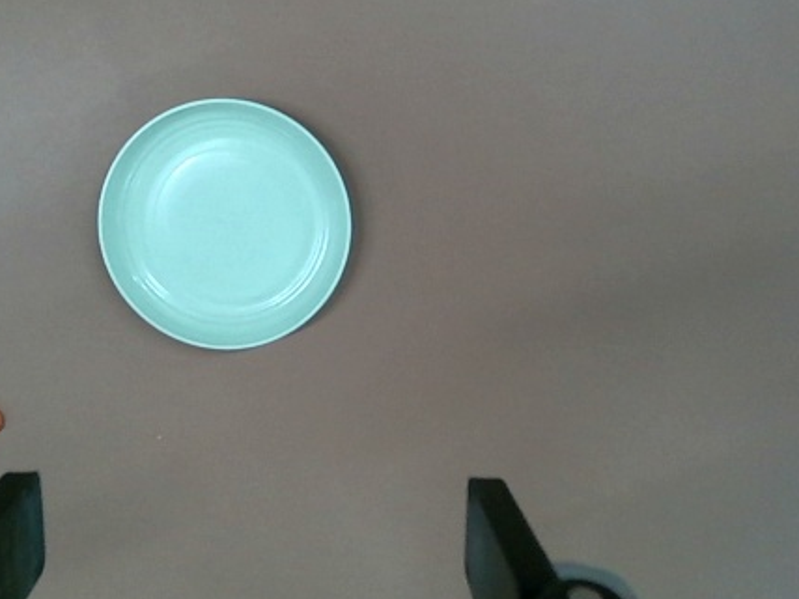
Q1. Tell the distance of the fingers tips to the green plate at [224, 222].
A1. 0.433 m

